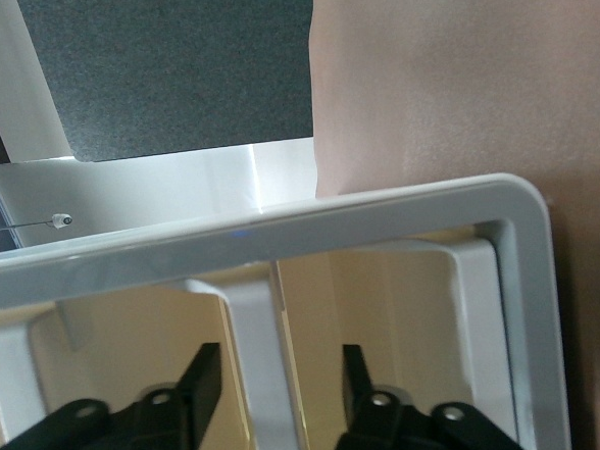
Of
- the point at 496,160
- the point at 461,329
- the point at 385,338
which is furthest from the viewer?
the point at 385,338

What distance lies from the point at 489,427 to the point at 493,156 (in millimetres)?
96

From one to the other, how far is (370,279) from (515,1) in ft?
0.42

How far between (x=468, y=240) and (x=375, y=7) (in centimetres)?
19.7

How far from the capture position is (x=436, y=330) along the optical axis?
14.2 cm

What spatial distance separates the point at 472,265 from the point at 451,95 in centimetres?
9.2

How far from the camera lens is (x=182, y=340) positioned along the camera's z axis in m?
0.20

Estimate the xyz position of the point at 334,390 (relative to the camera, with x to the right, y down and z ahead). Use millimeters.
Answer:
(22, 106, 252)

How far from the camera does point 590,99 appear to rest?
104 millimetres

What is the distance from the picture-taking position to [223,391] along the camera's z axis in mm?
276

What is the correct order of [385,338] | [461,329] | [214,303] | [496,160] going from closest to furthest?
[461,329] → [496,160] → [385,338] → [214,303]

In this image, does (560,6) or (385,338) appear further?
(385,338)

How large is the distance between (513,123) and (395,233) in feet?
0.22

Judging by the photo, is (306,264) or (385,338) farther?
(306,264)

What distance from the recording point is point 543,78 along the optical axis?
0.12 metres

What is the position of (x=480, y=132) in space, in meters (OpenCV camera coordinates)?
(0.072, -0.037, 0.156)

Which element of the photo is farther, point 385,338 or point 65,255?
point 385,338

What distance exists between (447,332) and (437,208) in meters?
0.05

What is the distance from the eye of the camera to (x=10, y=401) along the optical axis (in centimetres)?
10.5

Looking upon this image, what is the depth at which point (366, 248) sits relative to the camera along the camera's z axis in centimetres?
13.0

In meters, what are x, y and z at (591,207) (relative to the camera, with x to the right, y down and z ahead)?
(0.081, -0.005, 0.108)

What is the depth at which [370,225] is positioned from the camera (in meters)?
0.11

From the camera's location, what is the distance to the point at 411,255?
14.7 centimetres
